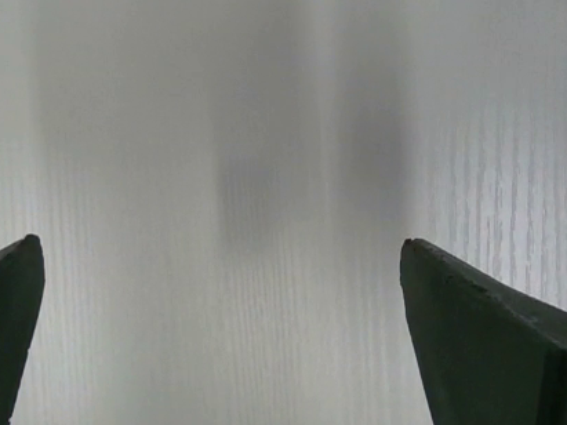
Question: What's the camera depth reading for pixel (x=231, y=44)? (Unit: cm) Round it.
Answer: 24

Question: distance from pixel (x=145, y=213) to pixel (x=229, y=90)? (Unit: cm) Round it.
Answer: 6

Question: Depth to pixel (x=149, y=129), please. (Unit: cm) Round it.
Answer: 25

Question: How much distance separates the camera from pixel (x=239, y=7)? (Unit: cm) Round it.
Answer: 24

Question: Report the depth value at pixel (x=175, y=89). (Unit: cm) Round it.
Answer: 25

